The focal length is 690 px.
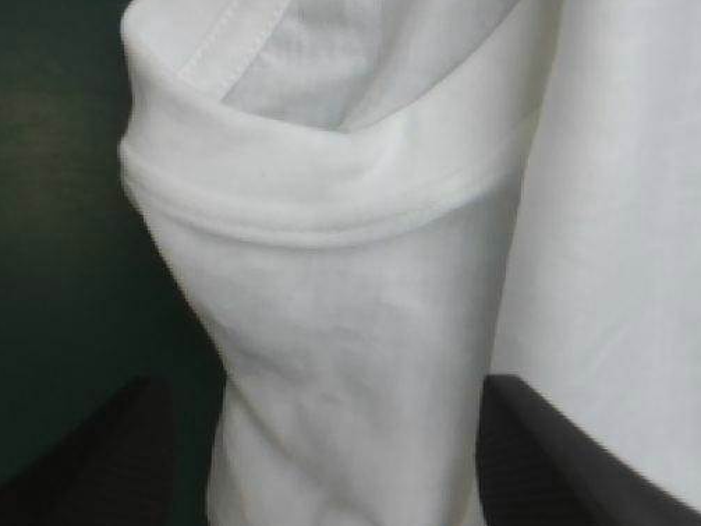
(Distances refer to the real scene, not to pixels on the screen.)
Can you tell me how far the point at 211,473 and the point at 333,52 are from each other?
11.1 centimetres

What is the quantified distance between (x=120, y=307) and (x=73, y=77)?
0.056 metres

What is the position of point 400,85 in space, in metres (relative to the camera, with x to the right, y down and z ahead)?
(0.011, -0.040, 0.154)

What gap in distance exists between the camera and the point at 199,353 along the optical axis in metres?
0.174

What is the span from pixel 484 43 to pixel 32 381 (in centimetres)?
13.8

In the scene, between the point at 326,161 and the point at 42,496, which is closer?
the point at 42,496

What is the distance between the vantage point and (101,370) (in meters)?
0.175

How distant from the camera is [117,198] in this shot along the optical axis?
163mm

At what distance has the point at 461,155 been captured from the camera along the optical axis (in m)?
0.153

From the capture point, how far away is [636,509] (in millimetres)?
79

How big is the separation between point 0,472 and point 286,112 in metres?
0.123

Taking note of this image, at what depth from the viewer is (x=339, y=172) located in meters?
0.148

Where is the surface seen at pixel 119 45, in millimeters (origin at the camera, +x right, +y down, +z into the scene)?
(-52, -49, 153)

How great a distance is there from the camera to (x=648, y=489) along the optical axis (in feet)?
0.277

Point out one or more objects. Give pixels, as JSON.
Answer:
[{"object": "T-shirt", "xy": [343, 363]}]

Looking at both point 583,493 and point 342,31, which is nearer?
point 583,493

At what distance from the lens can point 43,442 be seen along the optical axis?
0.593ft

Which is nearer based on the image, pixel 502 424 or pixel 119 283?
pixel 502 424
